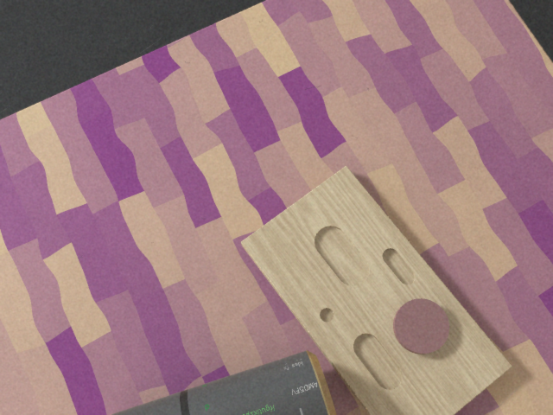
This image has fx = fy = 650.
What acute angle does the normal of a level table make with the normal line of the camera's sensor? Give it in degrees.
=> 16
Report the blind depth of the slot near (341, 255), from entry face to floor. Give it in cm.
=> 0.3
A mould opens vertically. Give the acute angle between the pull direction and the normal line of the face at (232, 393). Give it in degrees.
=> 35
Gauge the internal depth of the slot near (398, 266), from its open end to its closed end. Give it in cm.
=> 0.4
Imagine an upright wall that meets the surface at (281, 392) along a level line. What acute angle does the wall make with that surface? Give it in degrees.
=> 75
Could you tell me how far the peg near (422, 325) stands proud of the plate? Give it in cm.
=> 0.7
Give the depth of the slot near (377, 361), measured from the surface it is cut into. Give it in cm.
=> 0.4
